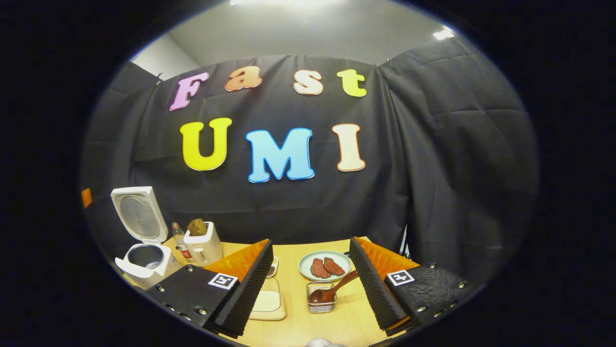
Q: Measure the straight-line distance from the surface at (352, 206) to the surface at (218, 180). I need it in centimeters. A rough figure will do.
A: 73 cm.
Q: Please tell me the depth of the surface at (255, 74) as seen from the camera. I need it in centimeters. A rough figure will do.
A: 74 cm.
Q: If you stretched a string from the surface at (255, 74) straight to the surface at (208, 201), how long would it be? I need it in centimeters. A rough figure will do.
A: 91 cm.
